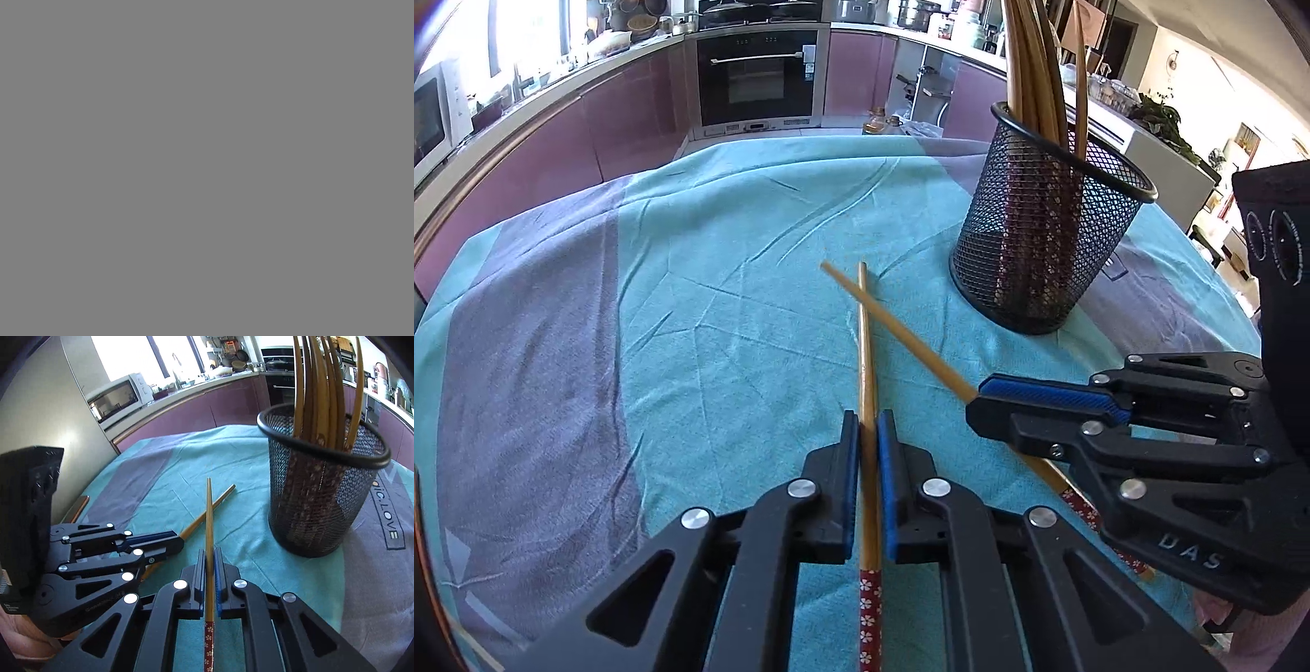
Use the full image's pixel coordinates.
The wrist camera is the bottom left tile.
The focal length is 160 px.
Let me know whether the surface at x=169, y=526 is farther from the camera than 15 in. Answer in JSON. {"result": false}
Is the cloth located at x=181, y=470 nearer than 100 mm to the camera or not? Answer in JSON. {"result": false}
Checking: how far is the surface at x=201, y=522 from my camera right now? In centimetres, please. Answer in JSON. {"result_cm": 15.4}
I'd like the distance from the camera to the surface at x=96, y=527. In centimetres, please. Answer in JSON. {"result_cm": 12.2}
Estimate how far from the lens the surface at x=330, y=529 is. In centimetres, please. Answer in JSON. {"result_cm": 7.8}
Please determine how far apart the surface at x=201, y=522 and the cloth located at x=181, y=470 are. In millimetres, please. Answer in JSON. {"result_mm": 105}
